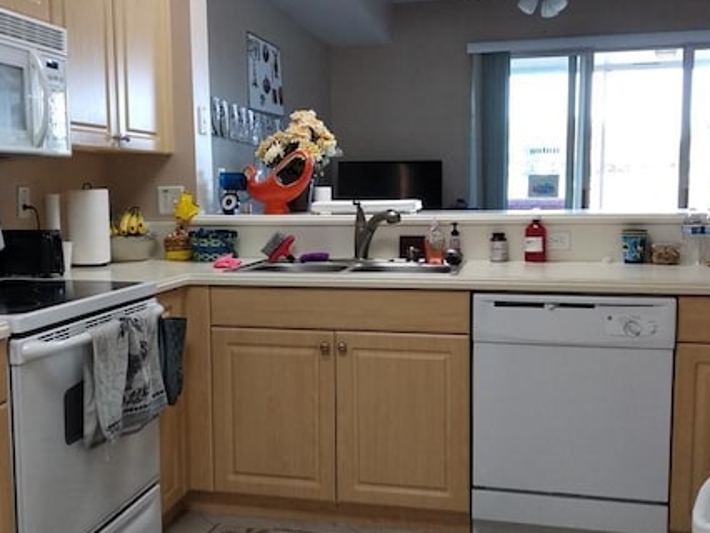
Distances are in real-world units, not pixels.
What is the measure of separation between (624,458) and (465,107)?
502 cm

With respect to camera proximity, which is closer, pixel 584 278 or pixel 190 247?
pixel 584 278

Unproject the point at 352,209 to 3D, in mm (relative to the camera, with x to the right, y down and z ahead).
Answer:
(-11, -213, 2883)

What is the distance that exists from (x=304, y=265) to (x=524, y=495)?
42.3 inches

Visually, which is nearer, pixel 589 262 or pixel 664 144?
pixel 589 262

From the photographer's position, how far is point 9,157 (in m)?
2.20

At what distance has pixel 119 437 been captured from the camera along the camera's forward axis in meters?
1.95

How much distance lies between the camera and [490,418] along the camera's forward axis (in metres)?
2.37

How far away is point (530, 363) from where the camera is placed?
2321mm

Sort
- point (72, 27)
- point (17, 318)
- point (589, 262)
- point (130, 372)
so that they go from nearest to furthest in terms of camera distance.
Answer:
point (17, 318), point (130, 372), point (72, 27), point (589, 262)

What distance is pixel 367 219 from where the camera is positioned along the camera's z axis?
2.91 meters

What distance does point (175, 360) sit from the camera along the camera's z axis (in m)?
2.21

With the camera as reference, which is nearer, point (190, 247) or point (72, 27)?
point (72, 27)

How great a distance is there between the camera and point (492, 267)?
2.64 meters

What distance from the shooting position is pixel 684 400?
225cm

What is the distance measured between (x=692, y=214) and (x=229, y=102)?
8.94 feet

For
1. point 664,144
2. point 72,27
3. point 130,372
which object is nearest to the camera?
point 130,372

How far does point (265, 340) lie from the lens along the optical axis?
247 cm

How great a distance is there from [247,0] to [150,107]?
230cm

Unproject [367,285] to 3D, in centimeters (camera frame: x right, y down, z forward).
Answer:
(4, 6, 238)

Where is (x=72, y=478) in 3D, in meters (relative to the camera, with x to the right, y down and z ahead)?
(-0.68, 0.51, 1.83)

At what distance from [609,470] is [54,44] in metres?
2.02

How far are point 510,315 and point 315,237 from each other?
920 millimetres
